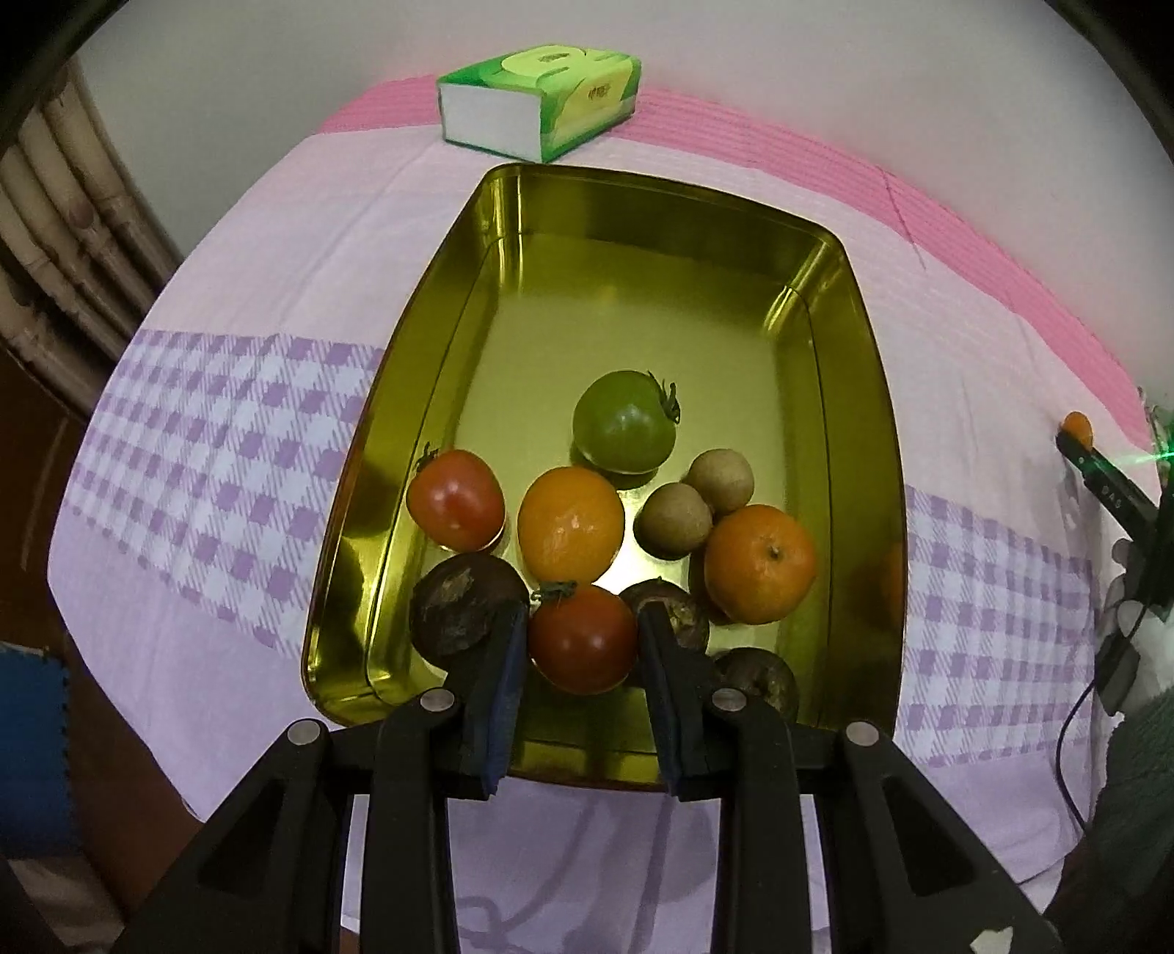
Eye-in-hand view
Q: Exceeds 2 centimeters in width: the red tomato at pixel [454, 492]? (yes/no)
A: yes
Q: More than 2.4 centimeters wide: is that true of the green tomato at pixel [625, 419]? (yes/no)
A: yes
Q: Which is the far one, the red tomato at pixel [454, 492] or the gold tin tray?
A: the gold tin tray
